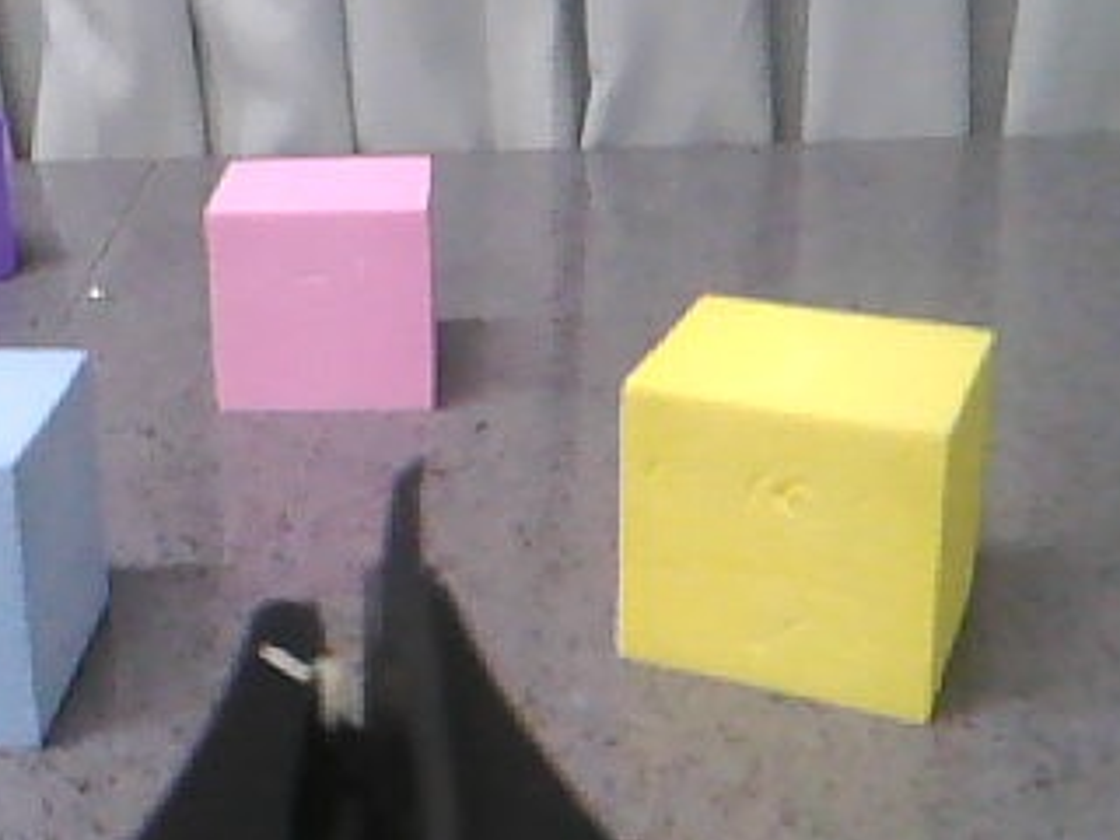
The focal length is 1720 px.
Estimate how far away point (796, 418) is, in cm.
32.5
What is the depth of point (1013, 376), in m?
0.500
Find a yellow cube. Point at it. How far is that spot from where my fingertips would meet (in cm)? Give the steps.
Where the fingertips would meet: pixel (369, 726), depth ≈ 11.7 cm
Yellow cube: pixel (806, 449), depth ≈ 32.5 cm
Ahead = object depth - fingertip depth = 32.5 - 11.7 = 20.8 cm
Right of the fingertips ≈ 8.8 cm
Down from the fingertips ≈ 0.5 cm
Total distance = √(ahead² + right² + down²) = √(20.8² + 8.8² + 0.5²) = 22.6 cm
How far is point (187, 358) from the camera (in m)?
0.538
